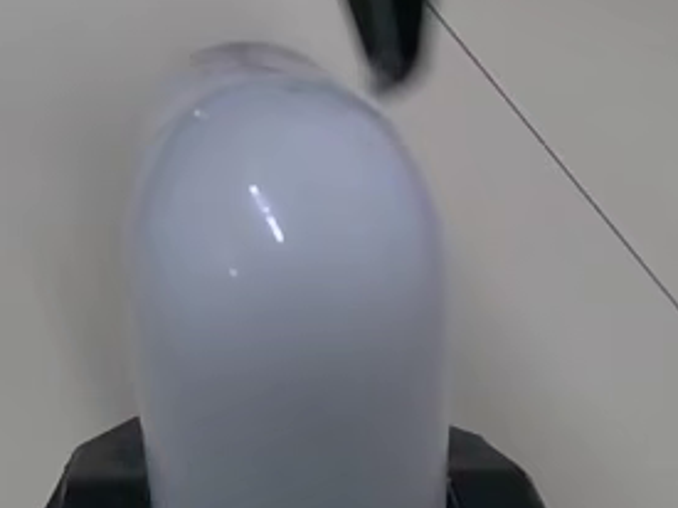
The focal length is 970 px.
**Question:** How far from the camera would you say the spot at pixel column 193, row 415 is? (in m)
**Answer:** around 0.062 m

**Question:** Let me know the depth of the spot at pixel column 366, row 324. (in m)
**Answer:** around 0.061 m

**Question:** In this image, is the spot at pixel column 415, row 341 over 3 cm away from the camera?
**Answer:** yes

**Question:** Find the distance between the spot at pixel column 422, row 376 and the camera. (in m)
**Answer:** around 0.065 m

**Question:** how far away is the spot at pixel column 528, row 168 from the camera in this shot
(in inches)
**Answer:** around 12.0 in

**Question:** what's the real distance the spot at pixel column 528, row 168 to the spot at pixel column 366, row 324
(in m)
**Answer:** around 0.250 m

